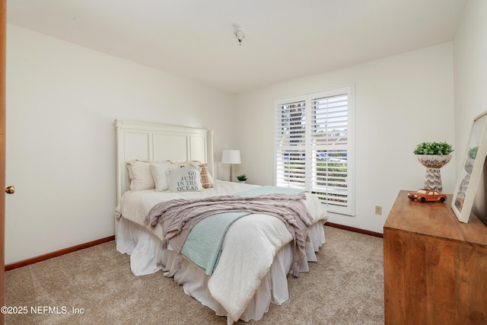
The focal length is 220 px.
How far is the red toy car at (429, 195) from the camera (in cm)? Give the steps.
Opposite edges: (407, 195), (446, 195)
True span ≈ 28.8 cm
Span in the image = 446 - 407 = 39 px
Distance = focal length × true span / span in the image = 220 × 28.8 / 39 = 162.5 cm
